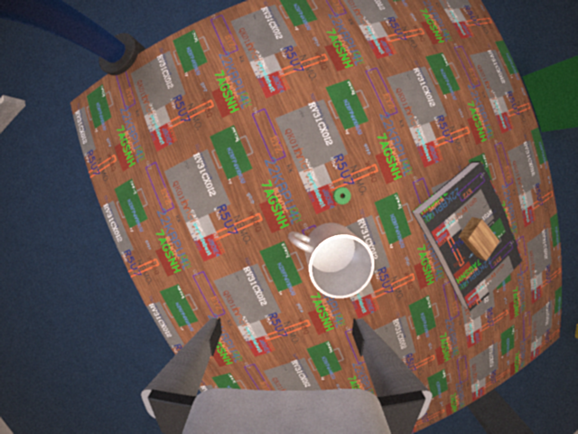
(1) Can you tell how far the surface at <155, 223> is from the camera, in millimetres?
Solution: 484 millimetres or so.
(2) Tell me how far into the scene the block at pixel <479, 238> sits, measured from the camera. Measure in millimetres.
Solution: Maybe 421 millimetres.
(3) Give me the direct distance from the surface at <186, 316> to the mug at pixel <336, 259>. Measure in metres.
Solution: Just about 0.309 metres.
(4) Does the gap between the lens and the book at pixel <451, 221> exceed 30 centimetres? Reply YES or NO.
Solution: YES
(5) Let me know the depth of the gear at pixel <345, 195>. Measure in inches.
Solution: I'd estimate 18.2 inches.
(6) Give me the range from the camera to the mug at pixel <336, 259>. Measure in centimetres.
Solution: That's 48.8 centimetres.
